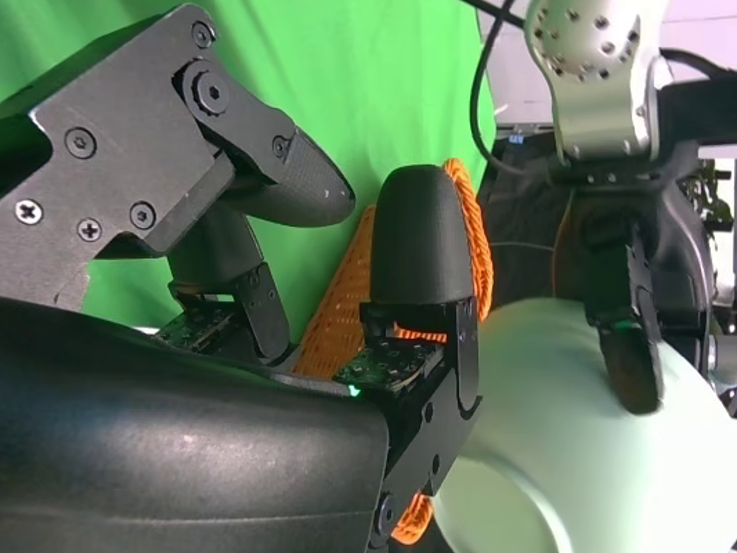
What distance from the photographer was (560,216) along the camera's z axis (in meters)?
1.120

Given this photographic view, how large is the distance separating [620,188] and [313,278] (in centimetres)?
22.4

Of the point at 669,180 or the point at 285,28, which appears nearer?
the point at 669,180

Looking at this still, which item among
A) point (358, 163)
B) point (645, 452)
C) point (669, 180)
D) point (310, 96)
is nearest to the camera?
point (645, 452)

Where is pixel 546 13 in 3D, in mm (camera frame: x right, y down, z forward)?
(88, -130, 262)

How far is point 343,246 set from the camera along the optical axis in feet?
1.466

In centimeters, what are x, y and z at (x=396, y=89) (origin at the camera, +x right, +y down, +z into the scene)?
(2.7, -17.8, 51.4)

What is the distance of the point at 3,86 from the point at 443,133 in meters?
0.480

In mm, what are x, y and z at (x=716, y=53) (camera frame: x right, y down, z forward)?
(1462, -939, 2173)

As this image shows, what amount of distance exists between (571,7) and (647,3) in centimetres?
3.4

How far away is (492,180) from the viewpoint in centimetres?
122.9

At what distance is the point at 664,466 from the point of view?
0.786 ft

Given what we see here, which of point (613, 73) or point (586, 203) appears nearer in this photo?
point (613, 73)

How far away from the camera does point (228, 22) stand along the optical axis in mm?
317

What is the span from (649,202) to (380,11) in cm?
30.9

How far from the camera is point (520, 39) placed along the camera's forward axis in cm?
249.0

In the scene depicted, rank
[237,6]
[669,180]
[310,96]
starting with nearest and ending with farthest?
[669,180]
[237,6]
[310,96]

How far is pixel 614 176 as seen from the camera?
0.289m

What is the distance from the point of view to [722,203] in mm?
4302

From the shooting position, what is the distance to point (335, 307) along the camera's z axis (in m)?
0.402

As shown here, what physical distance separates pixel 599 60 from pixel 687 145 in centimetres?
6.8

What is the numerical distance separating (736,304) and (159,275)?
18.905ft

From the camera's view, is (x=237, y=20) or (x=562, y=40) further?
(x=237, y=20)
